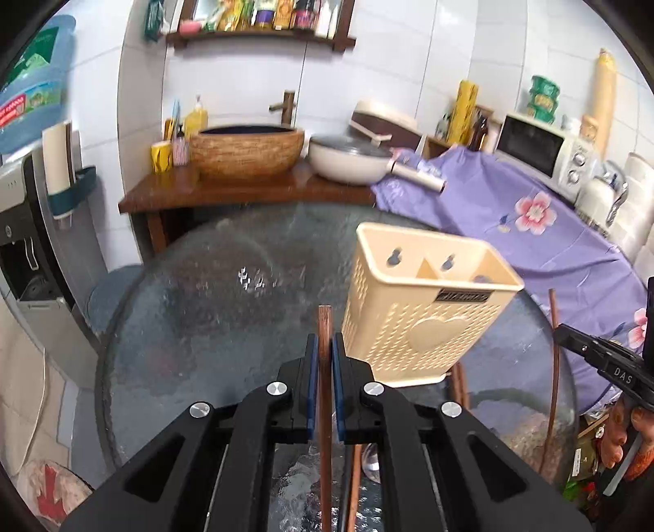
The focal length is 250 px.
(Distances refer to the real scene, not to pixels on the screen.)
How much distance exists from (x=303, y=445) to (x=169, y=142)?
3.363 ft

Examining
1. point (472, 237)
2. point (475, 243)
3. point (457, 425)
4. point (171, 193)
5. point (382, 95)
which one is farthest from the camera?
point (382, 95)

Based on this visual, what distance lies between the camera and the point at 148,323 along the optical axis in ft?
0.87

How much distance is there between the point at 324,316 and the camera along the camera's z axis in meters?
0.12

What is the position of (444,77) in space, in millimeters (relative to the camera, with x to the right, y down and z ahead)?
(625, -1040, 900)

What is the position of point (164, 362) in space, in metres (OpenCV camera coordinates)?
(-0.185, 0.099, 0.232)

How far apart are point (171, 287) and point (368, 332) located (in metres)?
0.30

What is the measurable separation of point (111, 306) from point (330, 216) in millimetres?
690

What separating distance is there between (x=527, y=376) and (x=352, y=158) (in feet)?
2.25

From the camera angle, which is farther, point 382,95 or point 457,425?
point 382,95

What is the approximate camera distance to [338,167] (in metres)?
0.70

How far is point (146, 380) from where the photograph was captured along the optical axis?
0.21 meters

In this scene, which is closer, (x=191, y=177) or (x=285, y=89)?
(x=191, y=177)

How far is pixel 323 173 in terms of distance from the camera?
0.75 m

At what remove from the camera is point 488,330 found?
34.5 cm

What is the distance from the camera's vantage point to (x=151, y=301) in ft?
0.97

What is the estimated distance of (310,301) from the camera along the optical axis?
0.35 m
